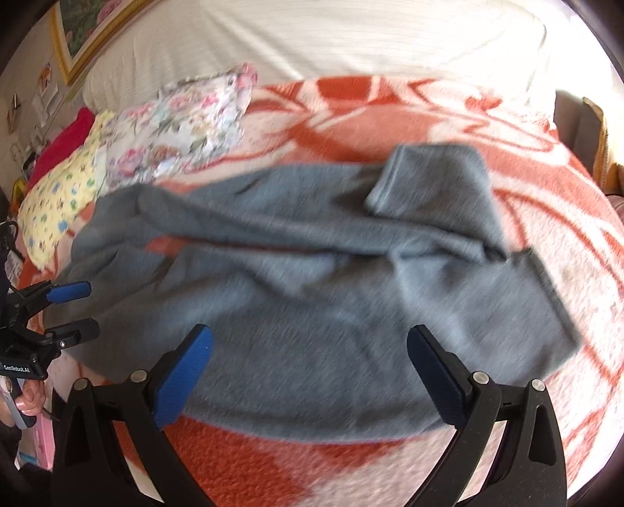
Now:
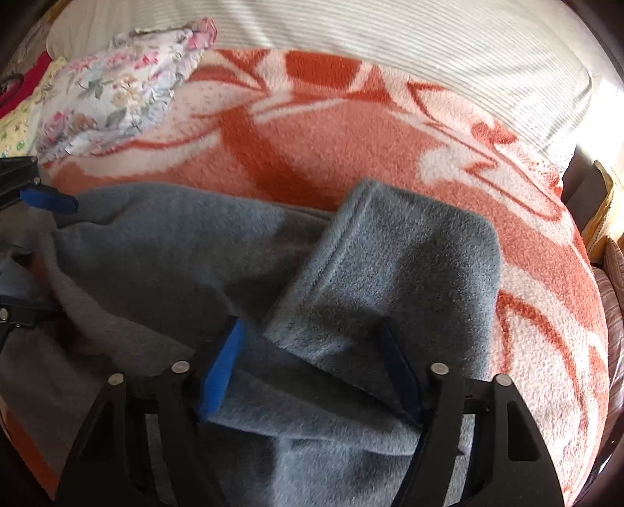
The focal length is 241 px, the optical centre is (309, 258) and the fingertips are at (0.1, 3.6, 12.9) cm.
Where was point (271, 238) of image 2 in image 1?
[357, 176]
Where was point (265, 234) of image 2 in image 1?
[353, 176]
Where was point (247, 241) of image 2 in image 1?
[345, 180]
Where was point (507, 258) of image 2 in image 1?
[500, 172]
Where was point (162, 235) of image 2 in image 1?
[289, 189]
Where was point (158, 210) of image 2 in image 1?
[284, 176]
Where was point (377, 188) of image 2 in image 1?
[405, 144]
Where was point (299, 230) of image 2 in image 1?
[370, 171]
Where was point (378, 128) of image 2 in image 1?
[397, 119]
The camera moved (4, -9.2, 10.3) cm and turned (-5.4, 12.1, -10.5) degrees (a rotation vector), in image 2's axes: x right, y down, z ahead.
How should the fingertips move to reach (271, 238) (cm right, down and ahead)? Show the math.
Match in image 1: (357, 176)
Lens distortion: small
Corrected for the turn = (357, 176) rotated by (5.4, -12.1, 10.5) degrees = (323, 158)
Parallax in y = 158 - 238 = -80 px
Pixels from centre = 158 - 258 = -100 px
Depth = (focal length * move down - pixels from centre * move ahead) / parallax = (241 * (-9.2) - (-100) * 10.3) / (-80) = (-2217.2 - (-1030)) / (-80) = -1187.2 / (-80) = 14.8 cm
Right of the camera = (x - centre x) * depth / focal length = (271 - 309) * 14.8 / 241 = -2.3 cm
Down from the camera = (y - centre y) * depth / focal length = (238 - 258) * 14.8 / 241 = -1.2 cm
From the fingertips = (right, down, depth) - fingertips = (-2.3, -1.2, 14.8) - (0.1, 3.6, 12.9) = (-2.4, -4.8, 1.9) cm
If I closed now, would that point be between the fingertips? no
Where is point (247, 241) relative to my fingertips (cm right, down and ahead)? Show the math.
Match in image 1: (345, 180)
Lens distortion: small
Corrected for the turn = (345, 180) rotated by (5.4, -12.1, 10.5) degrees = (310, 159)
Parallax in y = 159 - 241 = -82 px
Pixels from centre = 159 - 258 = -99 px
Depth = (focal length * move down - pixels from centre * move ahead) / parallax = (241 * (-9.2) - (-99) * 10.3) / (-82) = (-2217.2 - (-1019.7)) / (-82) = -1197.5 / (-82) = 14.6 cm
Right of the camera ~ -3.9 cm
Down from the camera ~ -1.1 cm
From the fingertips = (right, down, depth) - fingertips = (-3.9, -1.1, 14.6) - (0.1, 3.6, 12.9) = (-4.0, -4.7, 1.7) cm
If I closed now, would that point be between the fingertips? no
